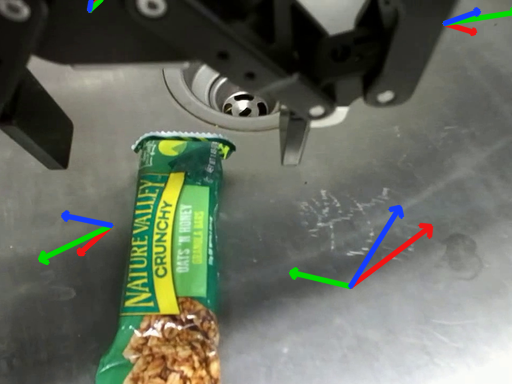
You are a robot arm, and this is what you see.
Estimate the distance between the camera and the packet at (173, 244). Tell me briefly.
About 0.172 m.
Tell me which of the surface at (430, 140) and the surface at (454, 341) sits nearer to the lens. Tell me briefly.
Going with the surface at (454, 341).
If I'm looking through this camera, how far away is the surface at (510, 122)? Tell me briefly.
Roughly 0.239 m from the viewpoint.
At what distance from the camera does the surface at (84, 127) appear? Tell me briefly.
Roughly 0.229 m from the viewpoint.
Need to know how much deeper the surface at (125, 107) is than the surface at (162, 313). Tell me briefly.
Just about 0.080 m.
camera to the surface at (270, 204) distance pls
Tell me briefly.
0.211 m or so.
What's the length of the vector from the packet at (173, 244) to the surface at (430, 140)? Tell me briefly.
The distance is about 0.163 m.
